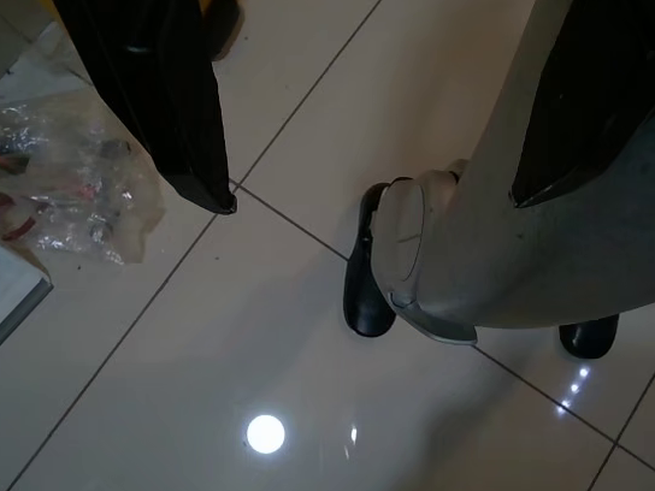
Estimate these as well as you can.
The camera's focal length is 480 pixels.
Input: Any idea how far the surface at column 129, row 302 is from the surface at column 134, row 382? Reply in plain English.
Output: Approximately 9.3 cm.
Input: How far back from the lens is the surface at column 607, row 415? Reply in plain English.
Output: I'd estimate 56.5 cm.
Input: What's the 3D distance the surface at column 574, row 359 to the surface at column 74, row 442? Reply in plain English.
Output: I get 60.3 cm.
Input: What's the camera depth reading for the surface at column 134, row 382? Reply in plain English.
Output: Estimated at 54.5 cm.
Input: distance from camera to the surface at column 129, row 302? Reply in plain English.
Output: Roughly 55.7 cm.
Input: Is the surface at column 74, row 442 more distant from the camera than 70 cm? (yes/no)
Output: no
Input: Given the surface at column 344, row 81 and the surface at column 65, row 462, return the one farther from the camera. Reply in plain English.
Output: Looks like the surface at column 344, row 81.
